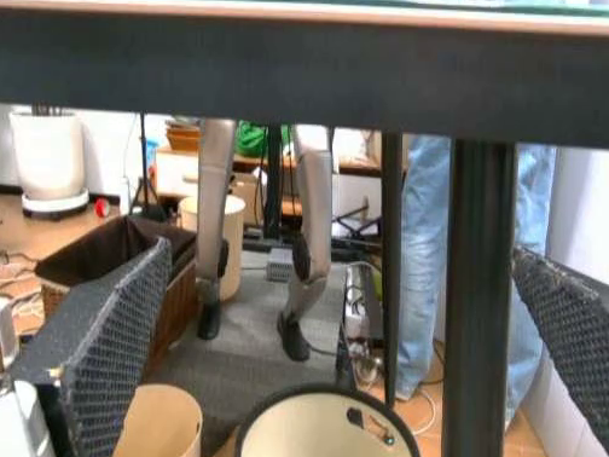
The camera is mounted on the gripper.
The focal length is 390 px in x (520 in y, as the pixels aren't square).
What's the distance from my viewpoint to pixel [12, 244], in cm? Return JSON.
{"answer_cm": 213.5}
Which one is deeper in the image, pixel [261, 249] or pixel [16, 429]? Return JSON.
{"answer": "pixel [261, 249]"}
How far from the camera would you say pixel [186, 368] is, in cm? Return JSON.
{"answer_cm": 115.8}
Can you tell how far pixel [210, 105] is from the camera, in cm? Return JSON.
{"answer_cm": 21.4}
